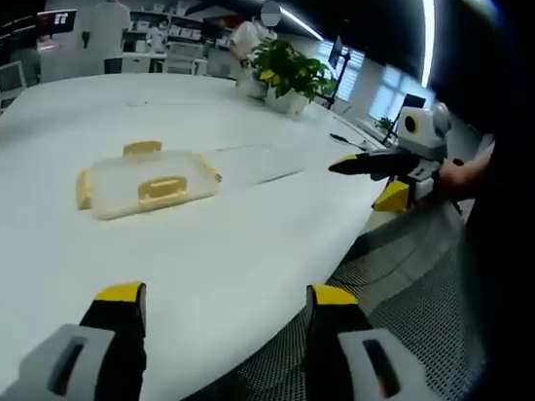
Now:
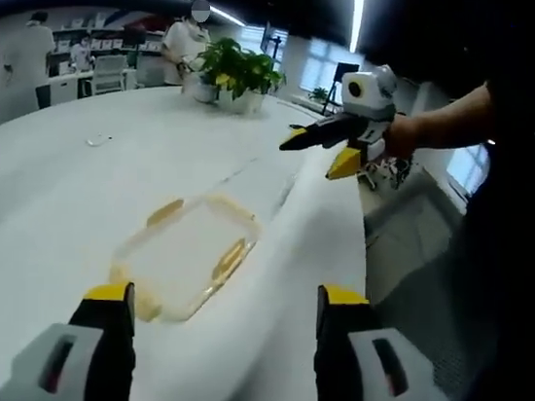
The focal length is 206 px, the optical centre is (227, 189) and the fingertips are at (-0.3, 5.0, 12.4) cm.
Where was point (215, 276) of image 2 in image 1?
[141, 195]
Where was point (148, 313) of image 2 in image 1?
[80, 200]
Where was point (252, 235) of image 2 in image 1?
[209, 189]
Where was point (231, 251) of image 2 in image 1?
[164, 181]
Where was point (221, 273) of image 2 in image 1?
[148, 197]
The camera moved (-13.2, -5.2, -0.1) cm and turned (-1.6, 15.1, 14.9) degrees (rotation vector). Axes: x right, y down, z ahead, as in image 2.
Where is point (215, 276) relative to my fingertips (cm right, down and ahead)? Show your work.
Same point in image 1: (141, 195)
Lens distortion: small
Without the rotation = (141, 195) rotated by (1.6, -15.1, -14.9) degrees = (73, 223)
Disparity in x = 73 − 215 = -142 px
Pixels from centre = 73 − 227 = -154 px
Depth = (focal length × move right − pixels from centre × move ahead) / disparity = (206 × (-13.2) − (-154) × (-0.1)) / (-142) = (-2719.2 − 15.4) / (-142) = -2734.6 / (-142) = 19.3 cm
Right of the camera ≈ -1.2 cm
Down from the camera ≈ 8.7 cm
From the fingertips = (right, down, depth) − fingertips = (-1.2, 8.7, 19.3) − (-0.3, 5.0, 12.4) = (-0.9, 3.7, 6.9) cm
Between the fingers? no
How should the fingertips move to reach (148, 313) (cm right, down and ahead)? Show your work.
Same point in image 1: (80, 200)
Lens distortion: too large to triangulate
Depth by eye ≈ 15.0 cm
Right of the camera ≈ -7.1 cm
Down from the camera ≈ 11.1 cm
From the fingertips = (right, down, depth) − fingertips = (-7.1, 11.1, 15.0) − (-0.3, 5.0, 12.4) = (-6.8, 6.1, 2.6) cm
Between the fingers? no
